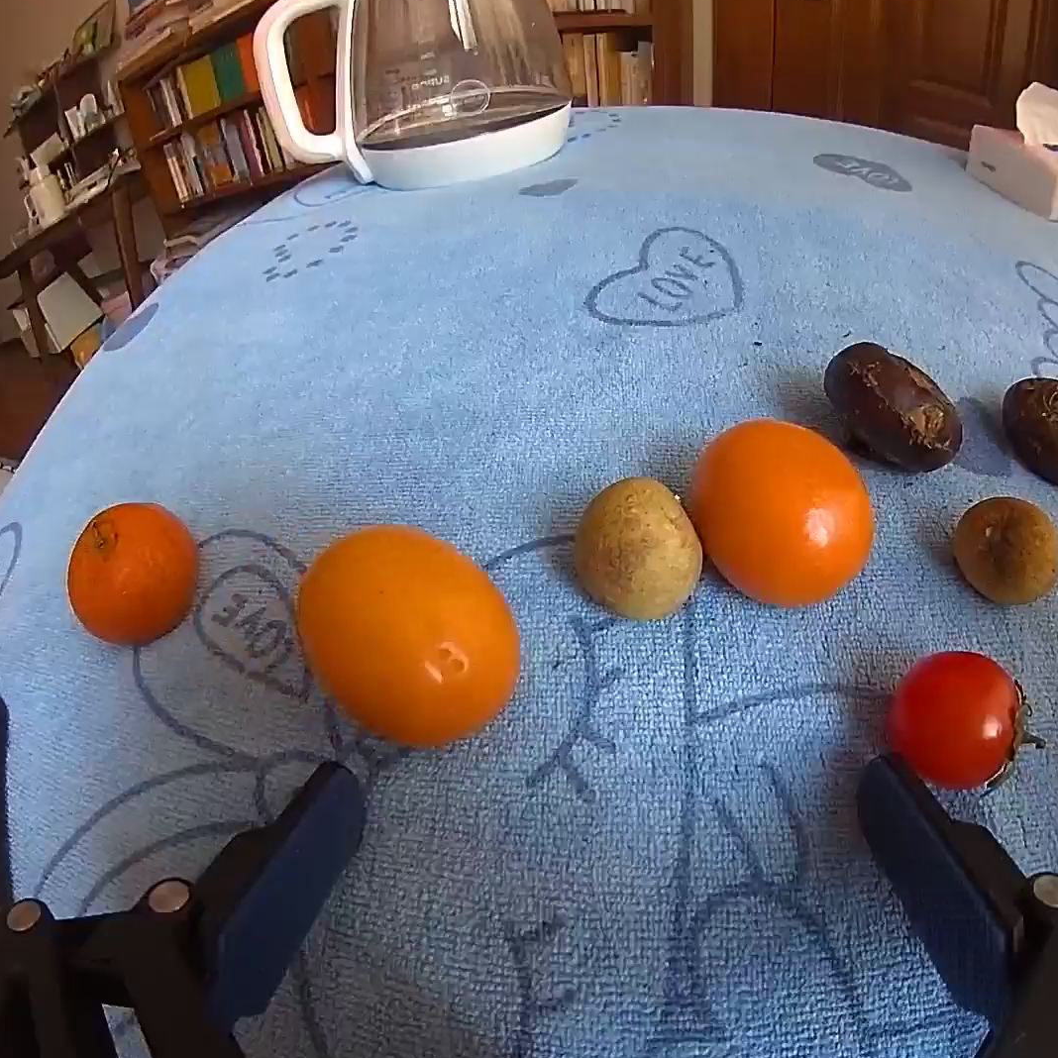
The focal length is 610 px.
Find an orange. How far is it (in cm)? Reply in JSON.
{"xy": [777, 503], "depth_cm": 11.2}
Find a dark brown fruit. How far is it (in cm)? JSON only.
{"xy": [899, 418], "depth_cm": 13.3}
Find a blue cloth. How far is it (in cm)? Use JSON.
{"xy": [612, 923], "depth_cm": 9.2}
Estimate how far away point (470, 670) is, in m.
0.101
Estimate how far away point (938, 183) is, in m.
0.303
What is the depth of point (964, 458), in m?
0.156
